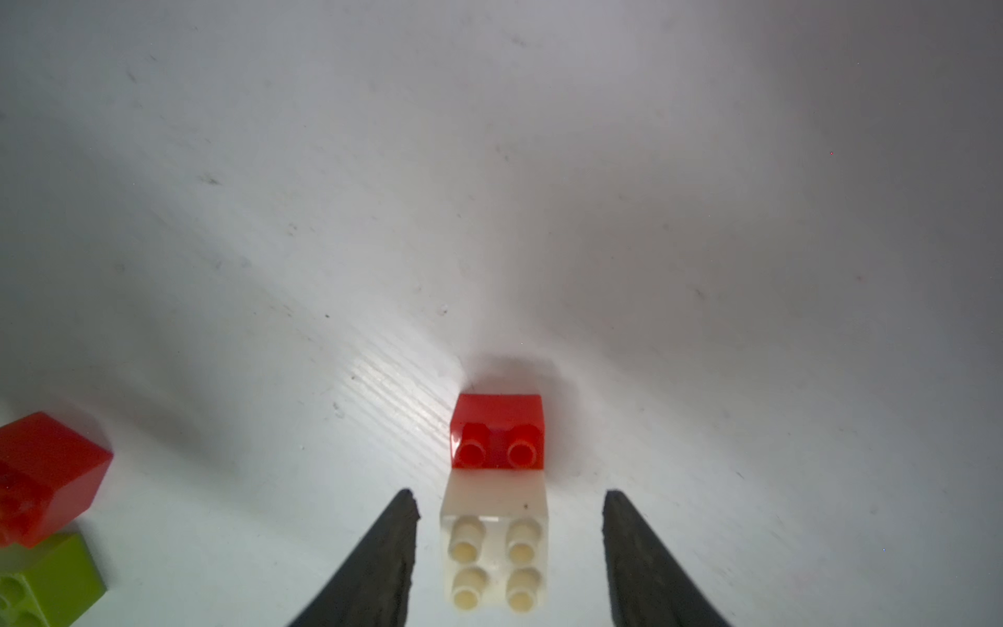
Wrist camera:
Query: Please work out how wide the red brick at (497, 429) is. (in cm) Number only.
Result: 3.1
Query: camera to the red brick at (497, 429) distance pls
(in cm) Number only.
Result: 11.3
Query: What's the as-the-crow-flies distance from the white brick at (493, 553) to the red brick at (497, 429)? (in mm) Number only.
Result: 32
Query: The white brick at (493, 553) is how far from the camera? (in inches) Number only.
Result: 4.1
